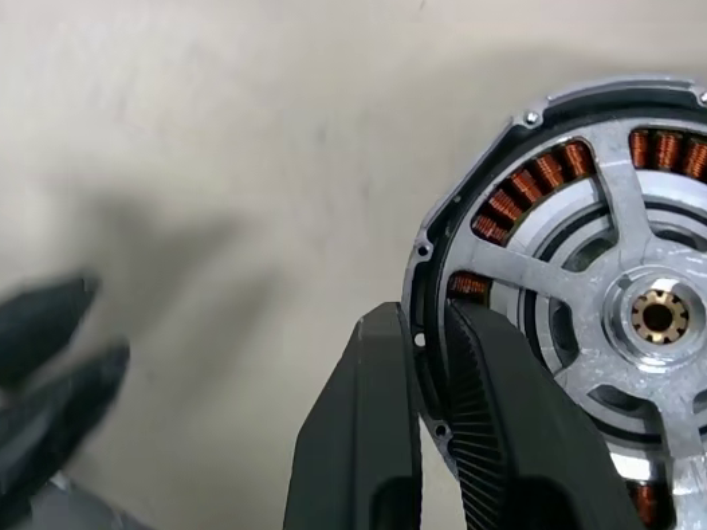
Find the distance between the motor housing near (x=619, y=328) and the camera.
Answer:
approximately 0.089 metres
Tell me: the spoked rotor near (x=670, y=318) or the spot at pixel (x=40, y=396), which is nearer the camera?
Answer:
the spoked rotor near (x=670, y=318)
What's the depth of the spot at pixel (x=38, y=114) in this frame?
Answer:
approximately 0.243 metres
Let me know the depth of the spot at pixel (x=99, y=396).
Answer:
approximately 0.140 metres
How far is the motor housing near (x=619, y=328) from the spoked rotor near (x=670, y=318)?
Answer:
approximately 0.009 metres
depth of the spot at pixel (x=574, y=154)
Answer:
approximately 0.095 metres
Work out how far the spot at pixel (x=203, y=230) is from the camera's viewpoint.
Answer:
approximately 0.196 metres
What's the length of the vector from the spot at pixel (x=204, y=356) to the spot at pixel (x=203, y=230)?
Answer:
approximately 0.046 metres
